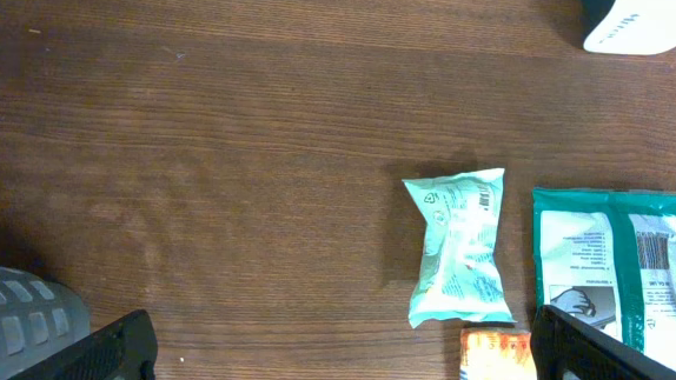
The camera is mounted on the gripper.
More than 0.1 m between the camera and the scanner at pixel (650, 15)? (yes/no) yes
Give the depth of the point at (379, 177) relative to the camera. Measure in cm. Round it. 33 cm
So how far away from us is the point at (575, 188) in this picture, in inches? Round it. 13 in
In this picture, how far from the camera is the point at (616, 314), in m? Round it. 0.30 m
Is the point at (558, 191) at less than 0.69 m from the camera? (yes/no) yes
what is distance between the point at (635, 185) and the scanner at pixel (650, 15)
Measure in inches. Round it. 6 in
